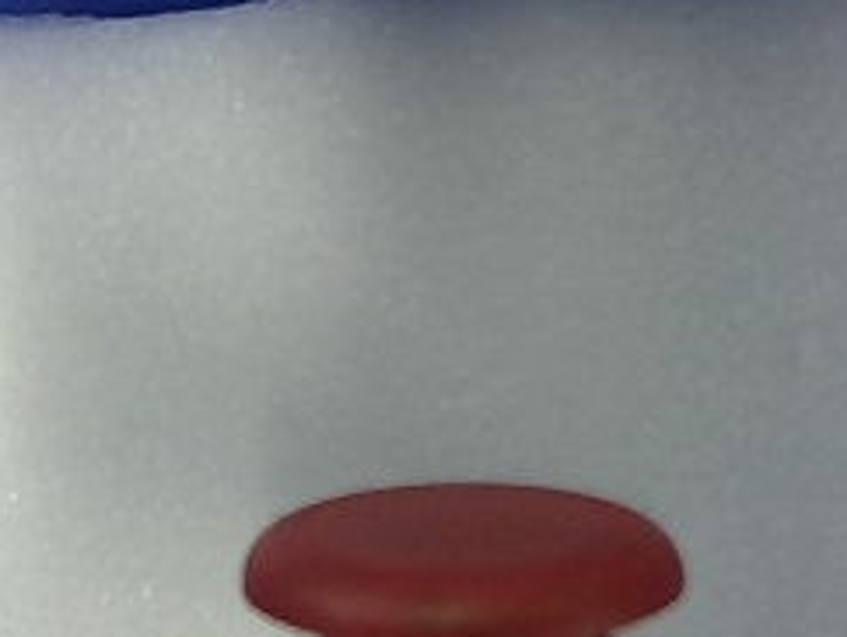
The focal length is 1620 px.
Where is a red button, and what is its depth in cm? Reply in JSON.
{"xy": [442, 593], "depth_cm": 14.1}
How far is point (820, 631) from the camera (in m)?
0.215
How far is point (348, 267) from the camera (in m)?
0.217
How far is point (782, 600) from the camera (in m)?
0.216
